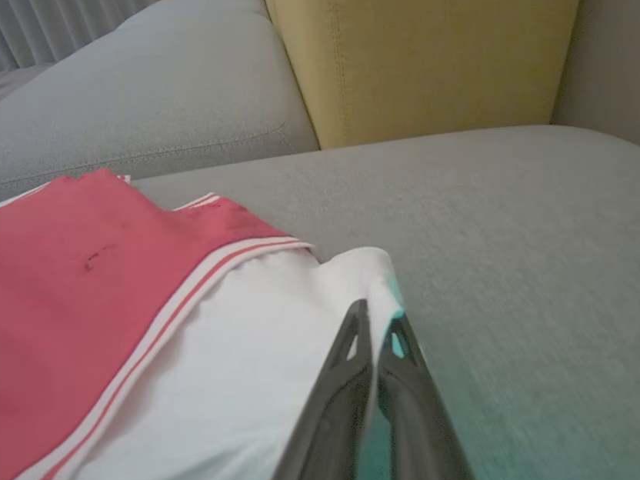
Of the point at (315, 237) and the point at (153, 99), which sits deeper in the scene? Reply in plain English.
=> The point at (153, 99) is further.
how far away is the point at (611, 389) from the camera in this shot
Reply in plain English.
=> 0.125 meters, roughly.
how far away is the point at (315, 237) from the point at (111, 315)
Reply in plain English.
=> Estimated: 0.107 meters.
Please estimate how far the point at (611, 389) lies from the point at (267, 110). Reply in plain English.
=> About 0.524 meters apart.
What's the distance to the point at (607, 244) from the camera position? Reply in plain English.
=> Approximately 0.190 meters.
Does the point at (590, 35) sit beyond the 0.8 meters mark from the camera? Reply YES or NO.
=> NO
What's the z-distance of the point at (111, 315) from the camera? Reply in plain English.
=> It's 0.163 meters away.
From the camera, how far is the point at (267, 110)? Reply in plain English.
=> Estimated at 0.558 meters.
